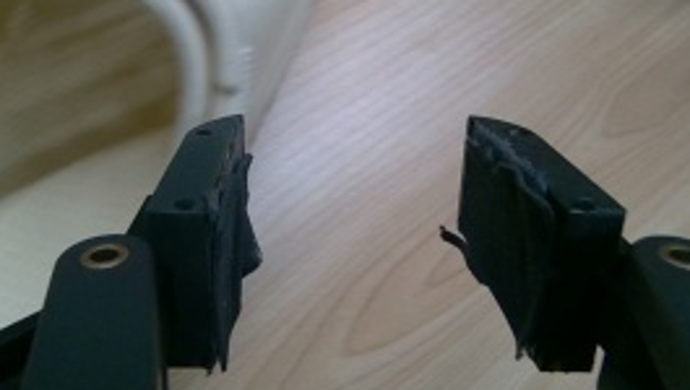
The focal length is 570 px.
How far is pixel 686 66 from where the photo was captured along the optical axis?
27.6 cm

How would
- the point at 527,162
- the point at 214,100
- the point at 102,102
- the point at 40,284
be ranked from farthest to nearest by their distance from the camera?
the point at 102,102
the point at 40,284
the point at 214,100
the point at 527,162

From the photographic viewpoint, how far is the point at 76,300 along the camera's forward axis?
2.47 inches

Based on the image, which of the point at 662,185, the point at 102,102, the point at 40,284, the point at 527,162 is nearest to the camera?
the point at 527,162

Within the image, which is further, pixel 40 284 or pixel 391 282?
pixel 391 282

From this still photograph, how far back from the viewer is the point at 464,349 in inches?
7.96

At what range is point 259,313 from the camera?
18.8 centimetres

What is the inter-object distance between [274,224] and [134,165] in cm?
5.4

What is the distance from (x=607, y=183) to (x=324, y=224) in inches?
4.81

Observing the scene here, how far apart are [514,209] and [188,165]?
5.0 cm

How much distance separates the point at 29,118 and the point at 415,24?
15.9 cm

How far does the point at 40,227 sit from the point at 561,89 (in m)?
0.215

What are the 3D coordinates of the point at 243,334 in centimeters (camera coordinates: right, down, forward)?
(-3.3, 4.5, 18.5)

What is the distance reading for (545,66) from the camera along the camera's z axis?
0.836ft

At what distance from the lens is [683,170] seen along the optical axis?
0.833 feet

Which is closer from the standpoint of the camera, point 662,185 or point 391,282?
point 391,282

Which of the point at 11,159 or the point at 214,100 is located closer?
the point at 214,100

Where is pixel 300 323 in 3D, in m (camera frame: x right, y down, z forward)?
(-0.015, 0.043, 0.191)

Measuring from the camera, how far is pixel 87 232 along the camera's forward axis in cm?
18.2

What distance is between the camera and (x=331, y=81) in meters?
0.225

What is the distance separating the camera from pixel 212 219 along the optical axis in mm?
74

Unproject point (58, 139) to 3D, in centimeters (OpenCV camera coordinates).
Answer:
(-10.0, -1.9, 18.9)

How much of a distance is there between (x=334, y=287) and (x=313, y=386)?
0.107 feet
